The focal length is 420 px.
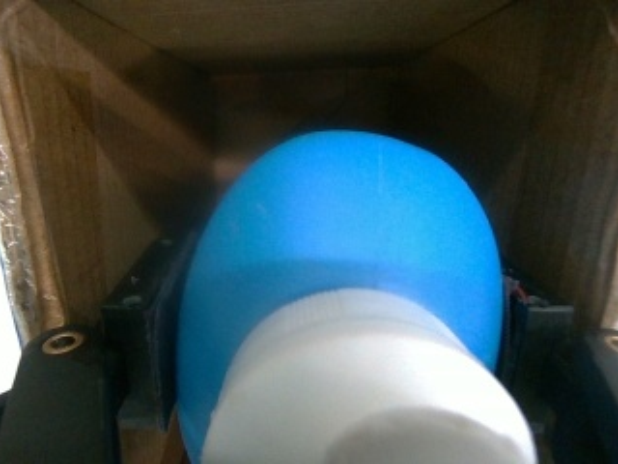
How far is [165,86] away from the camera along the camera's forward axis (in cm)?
11.7

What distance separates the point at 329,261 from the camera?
0.217 ft

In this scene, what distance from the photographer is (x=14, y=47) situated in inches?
2.06

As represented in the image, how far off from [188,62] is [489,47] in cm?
10.8

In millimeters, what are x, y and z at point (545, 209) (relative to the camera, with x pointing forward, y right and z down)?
(74, 40, -4)

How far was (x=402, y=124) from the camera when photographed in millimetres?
193

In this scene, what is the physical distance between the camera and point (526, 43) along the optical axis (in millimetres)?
80

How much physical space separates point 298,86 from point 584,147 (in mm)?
163

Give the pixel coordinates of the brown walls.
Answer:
(56, 194)

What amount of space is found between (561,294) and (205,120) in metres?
0.160

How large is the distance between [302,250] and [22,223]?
0.136 feet

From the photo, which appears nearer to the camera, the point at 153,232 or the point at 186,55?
the point at 153,232

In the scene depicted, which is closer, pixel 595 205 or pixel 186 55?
pixel 595 205

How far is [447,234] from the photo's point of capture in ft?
0.231

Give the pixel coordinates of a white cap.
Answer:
(346, 290)

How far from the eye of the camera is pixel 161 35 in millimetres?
92

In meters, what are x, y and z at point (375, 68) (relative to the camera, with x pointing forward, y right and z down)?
(0.206, 0.032, -0.079)

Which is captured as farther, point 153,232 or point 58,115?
point 153,232

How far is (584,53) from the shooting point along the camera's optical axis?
6.5cm
